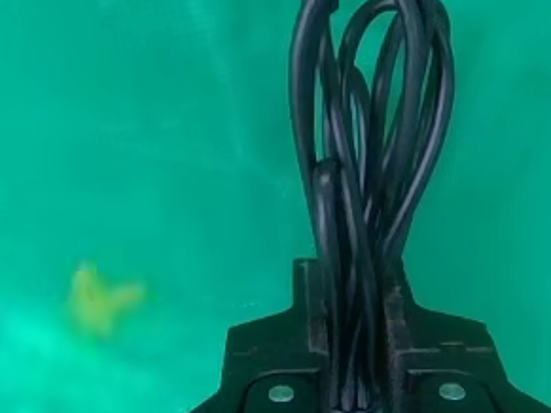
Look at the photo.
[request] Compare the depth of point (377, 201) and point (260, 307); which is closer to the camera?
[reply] point (377, 201)
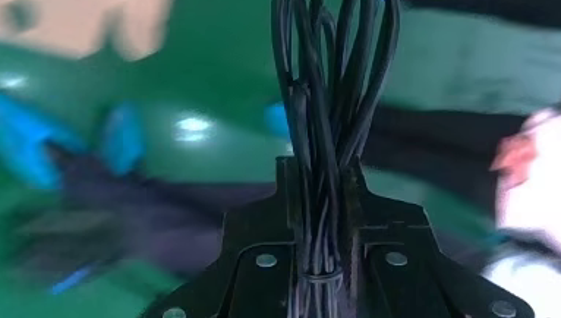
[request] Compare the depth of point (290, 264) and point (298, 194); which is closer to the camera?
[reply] point (290, 264)
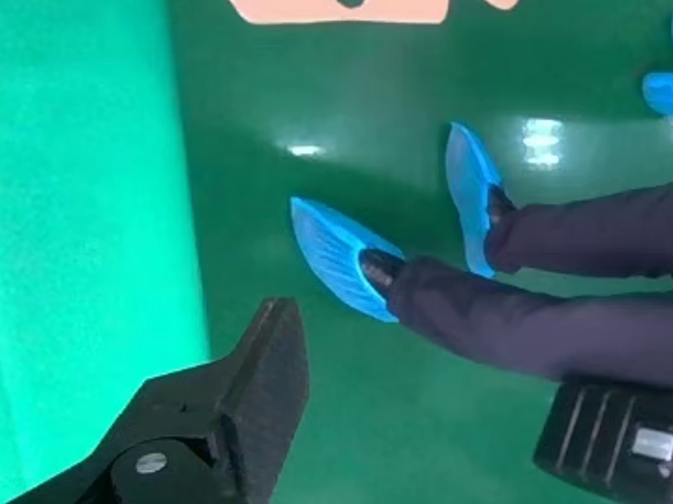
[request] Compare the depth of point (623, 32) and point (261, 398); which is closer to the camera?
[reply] point (261, 398)
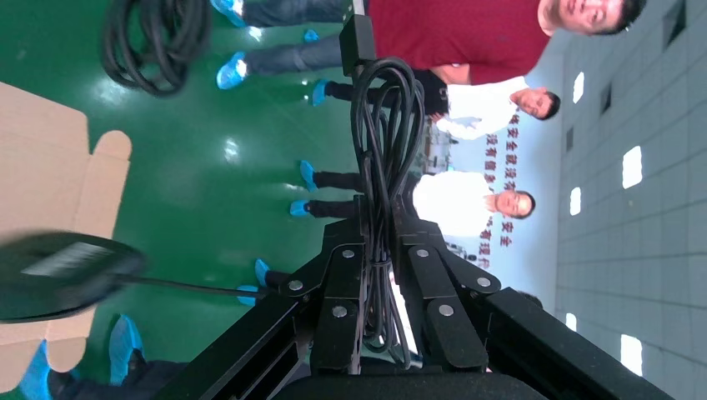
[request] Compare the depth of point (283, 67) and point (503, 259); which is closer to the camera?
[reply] point (283, 67)
